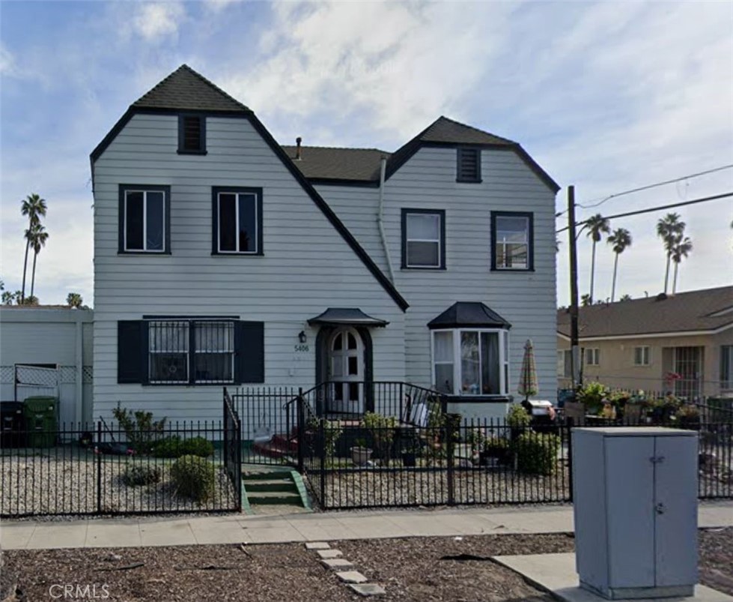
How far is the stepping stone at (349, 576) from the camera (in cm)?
832.8
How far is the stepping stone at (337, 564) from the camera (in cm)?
889.8
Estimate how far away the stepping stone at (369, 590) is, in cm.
786.5
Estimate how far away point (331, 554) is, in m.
9.37
